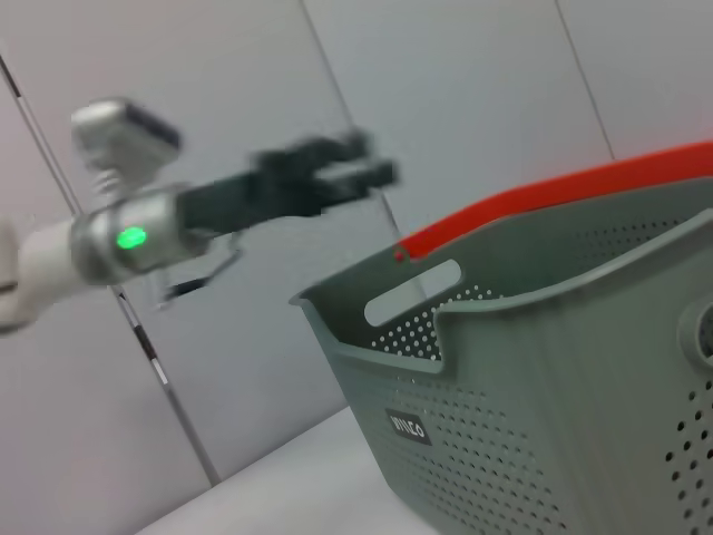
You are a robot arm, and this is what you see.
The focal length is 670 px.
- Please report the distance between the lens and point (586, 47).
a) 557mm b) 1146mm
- a
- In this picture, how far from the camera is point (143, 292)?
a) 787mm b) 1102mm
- a
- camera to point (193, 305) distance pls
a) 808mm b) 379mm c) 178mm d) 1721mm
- a
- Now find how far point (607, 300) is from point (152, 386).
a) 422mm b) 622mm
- b
